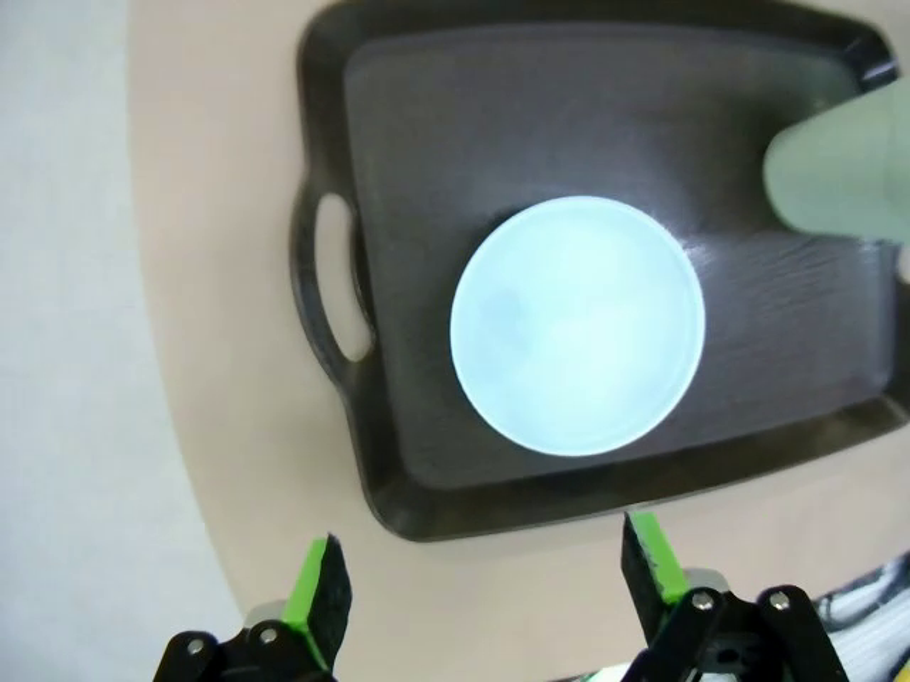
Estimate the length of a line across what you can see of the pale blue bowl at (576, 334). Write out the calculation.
Real span: about 13.6 cm
Opposite edges: (577, 196), (577, 455)
Apparent span = 455 - 196 = 259 px
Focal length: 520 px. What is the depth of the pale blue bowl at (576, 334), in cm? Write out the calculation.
Distance from the camera = focal length * real span / apparent span = 520 * 13.6 / 259 = 27.3 cm
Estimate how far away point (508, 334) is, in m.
0.258
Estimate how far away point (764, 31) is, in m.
0.243
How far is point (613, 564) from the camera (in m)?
0.315
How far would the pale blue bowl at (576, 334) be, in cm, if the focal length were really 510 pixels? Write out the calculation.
Distance from the camera = focal length * real span / apparent span = 510 * 13.6 / 259 = 26.8 cm
